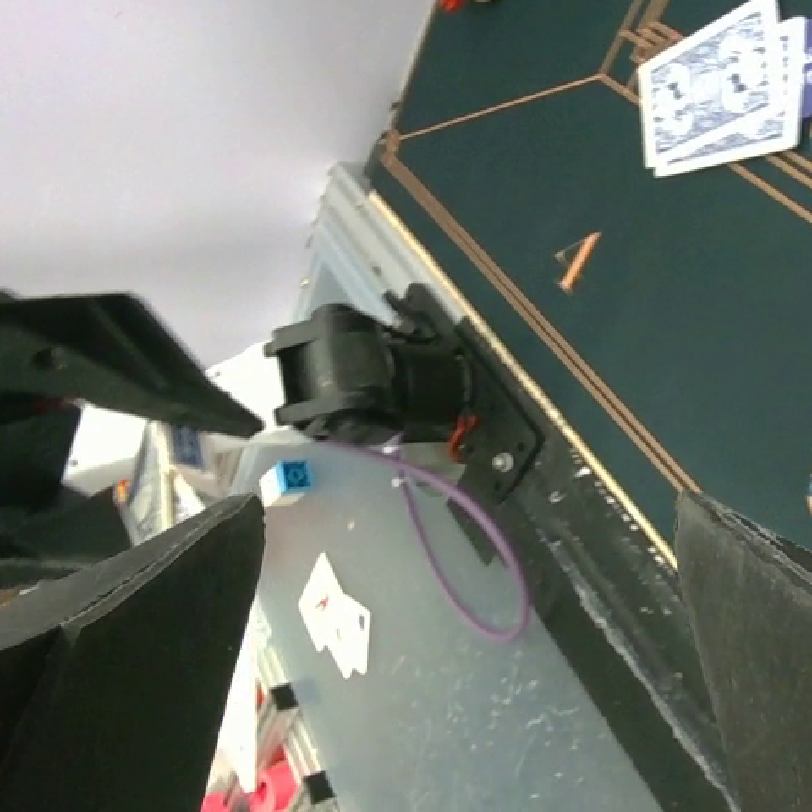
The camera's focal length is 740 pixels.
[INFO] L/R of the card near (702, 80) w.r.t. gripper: Right.
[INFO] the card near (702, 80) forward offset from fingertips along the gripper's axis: 0.328 m.
